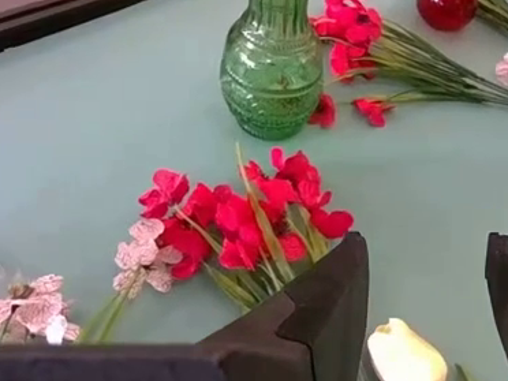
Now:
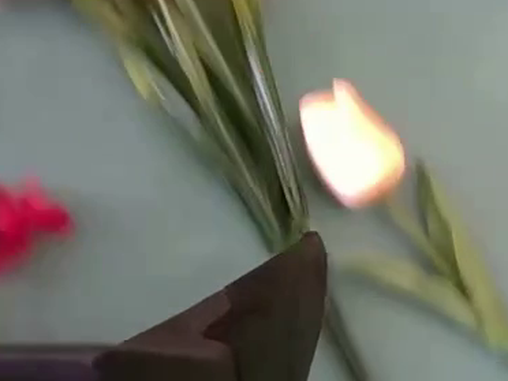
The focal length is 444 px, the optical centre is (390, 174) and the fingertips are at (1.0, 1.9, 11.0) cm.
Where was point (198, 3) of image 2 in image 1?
[295, 274]
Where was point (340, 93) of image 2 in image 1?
[396, 328]
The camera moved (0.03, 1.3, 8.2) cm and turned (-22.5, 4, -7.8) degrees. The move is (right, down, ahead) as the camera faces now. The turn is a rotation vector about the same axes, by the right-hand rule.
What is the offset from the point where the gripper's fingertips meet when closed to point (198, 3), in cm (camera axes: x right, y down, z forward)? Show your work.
In image 1: (295, 274)
Lens distortion: small
With the camera's turn undone = (295, 274) rotated by (22.5, -4, 7.8) degrees = (261, 82)
Parallax in y = 82 - 3 = 79 px
Pixels from centre = 82 - 174 = -92 px
Depth = (focal length · move down - pixels from centre · move ahead) / parallax = (444 · 1.3 - (-92) · 8.2) / 79 = (577.2 - (-754.4)) / 79 = 1331.6 / 79 = 16.9 cm
Right of the camera = (x - centre x) · depth / focal length = (198 - 390) · 16.9 / 444 = -7.3 cm
Down from the camera = (y - centre y) · depth / focal length = (3 - 174) · 16.9 / 444 = -6.5 cm
Offset = (right, down, depth) - fingertips = (-7.3, -6.5, 16.9) - (1.0, 1.9, 11.0) = (-8.3, -8.4, 5.9) cm
Would the fingertips close on that exact spot? no
